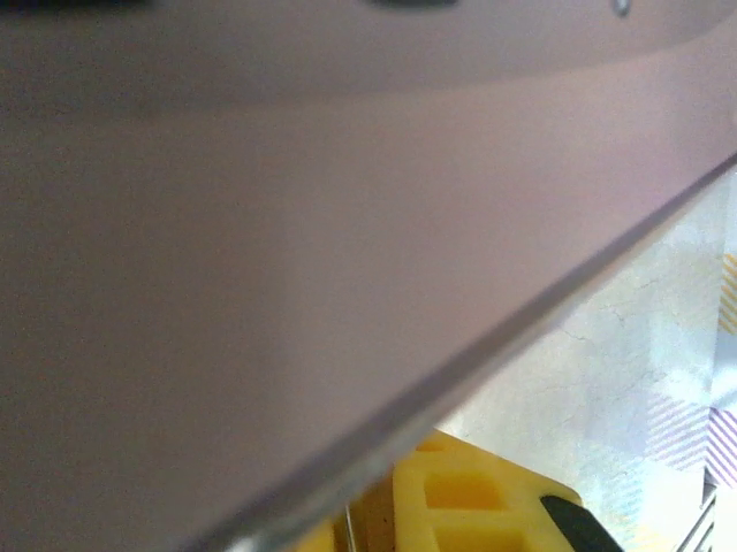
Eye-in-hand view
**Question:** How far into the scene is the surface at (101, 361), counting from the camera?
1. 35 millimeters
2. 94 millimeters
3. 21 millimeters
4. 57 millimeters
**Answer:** 2

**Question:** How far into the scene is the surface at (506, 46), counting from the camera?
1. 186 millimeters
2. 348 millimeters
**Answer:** 1

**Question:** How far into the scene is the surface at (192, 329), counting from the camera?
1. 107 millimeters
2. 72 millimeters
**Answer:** 1

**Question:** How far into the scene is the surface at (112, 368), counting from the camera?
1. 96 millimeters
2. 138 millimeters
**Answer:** 1

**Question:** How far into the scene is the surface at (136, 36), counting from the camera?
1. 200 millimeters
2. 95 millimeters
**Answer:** 2

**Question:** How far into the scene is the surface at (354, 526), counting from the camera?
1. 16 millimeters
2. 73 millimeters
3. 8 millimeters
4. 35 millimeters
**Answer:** 2

